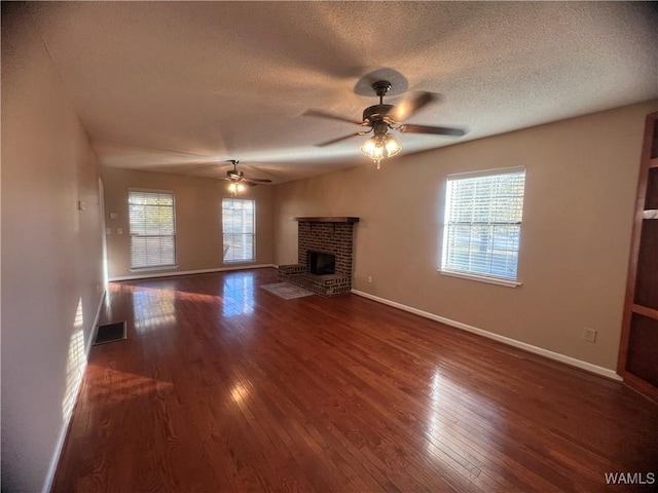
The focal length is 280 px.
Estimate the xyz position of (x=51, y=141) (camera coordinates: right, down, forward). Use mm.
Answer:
(-1750, -666, 1739)

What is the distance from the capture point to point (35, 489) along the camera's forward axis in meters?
1.25

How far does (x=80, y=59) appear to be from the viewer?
1.72 m

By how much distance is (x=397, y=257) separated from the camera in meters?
4.40

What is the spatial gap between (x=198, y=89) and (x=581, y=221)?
3.59m

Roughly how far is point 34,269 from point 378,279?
4.13 m

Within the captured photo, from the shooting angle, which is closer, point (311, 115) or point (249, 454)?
point (249, 454)

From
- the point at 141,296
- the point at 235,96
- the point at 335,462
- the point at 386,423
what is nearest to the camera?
the point at 335,462

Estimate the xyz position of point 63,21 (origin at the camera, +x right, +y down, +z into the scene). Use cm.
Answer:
(-135, -114, 140)

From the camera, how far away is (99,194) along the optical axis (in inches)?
180

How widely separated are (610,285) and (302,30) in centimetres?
325

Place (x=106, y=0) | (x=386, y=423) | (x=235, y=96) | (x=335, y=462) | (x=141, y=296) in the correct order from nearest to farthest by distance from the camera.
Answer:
(x=106, y=0) < (x=335, y=462) < (x=386, y=423) < (x=235, y=96) < (x=141, y=296)

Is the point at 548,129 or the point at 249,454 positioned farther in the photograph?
the point at 548,129

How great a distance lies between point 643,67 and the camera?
5.85ft

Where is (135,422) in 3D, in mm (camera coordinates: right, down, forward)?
(-1301, 1184, 1849)

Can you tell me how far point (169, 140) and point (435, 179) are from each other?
3548 mm

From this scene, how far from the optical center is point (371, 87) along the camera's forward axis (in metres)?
2.04

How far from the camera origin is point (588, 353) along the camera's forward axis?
8.61 feet

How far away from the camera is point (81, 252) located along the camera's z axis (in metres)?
2.68

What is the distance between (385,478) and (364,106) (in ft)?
8.64

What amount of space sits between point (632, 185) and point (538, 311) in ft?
4.58

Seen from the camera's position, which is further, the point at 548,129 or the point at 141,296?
the point at 141,296

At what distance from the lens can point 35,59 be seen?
1.44m
